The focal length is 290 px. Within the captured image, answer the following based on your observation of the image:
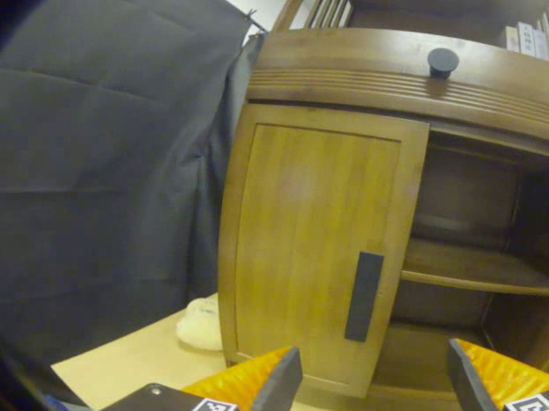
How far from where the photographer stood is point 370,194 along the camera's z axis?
0.335 metres

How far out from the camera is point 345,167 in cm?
34.5

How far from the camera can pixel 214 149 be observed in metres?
1.206

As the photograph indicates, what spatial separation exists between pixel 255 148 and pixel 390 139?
18.7cm

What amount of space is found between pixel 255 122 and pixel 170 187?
0.813m

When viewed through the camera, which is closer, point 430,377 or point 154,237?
point 430,377

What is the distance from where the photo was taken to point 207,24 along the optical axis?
0.995 metres

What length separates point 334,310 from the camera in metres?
0.378

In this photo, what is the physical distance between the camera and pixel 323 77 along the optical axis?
0.341 m

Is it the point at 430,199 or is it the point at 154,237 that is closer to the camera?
the point at 430,199

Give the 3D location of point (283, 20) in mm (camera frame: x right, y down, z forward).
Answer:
(-16, -361, 397)

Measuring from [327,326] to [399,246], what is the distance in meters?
0.181

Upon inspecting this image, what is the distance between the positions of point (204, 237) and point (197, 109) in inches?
23.91

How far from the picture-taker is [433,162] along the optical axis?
563mm

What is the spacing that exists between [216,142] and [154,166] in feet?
1.025

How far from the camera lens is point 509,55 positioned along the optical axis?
0.225m

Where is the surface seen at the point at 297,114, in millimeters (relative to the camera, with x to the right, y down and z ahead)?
(25, -137, 361)

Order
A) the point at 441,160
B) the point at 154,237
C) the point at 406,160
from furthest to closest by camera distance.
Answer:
the point at 154,237, the point at 441,160, the point at 406,160

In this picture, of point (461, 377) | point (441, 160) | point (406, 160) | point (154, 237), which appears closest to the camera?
point (461, 377)

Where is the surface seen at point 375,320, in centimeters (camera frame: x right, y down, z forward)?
(13.2, 18.8, 35.0)

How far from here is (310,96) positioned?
351mm

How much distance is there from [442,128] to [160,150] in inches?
39.27

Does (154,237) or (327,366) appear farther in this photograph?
(154,237)
